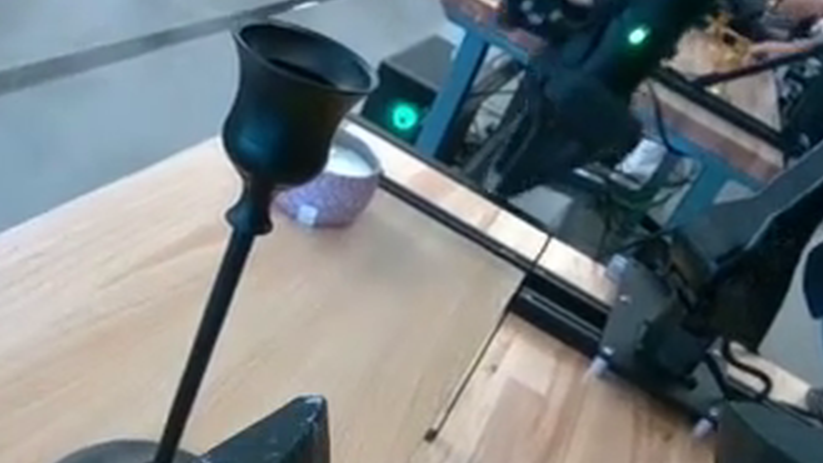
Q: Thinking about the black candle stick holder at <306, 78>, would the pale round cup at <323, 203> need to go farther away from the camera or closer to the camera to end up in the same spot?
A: closer
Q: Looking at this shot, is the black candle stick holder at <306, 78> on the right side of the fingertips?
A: no
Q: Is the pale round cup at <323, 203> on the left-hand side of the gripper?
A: yes
